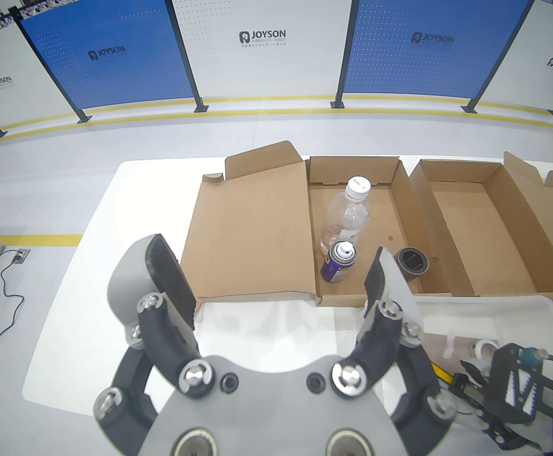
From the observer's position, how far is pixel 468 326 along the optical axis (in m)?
0.344

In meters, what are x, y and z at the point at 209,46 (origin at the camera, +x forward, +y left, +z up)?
(1.778, 0.578, 1.734)

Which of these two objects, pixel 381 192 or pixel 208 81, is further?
pixel 208 81

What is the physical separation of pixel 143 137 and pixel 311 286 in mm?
2444

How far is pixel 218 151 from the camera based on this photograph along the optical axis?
72.85 inches

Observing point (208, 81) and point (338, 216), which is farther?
point (208, 81)

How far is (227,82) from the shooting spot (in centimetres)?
206.8

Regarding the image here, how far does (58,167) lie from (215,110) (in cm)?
166.2

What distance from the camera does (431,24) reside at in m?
1.524

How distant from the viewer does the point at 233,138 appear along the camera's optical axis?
1.939 meters

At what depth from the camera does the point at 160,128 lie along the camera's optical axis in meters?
2.096

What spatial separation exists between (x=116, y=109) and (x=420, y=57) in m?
3.259

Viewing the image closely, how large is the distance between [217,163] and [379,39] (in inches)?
86.04

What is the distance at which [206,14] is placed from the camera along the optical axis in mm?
1573

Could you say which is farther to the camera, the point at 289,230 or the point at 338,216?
the point at 289,230

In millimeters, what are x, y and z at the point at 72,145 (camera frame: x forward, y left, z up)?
(2052, 2132, 980)

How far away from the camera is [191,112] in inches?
87.12

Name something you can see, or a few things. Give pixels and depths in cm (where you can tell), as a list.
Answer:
- blue spray can (338, 263): 31.9 cm
- black cylinder (412, 261): 35.0 cm
- clear bottle (345, 216)
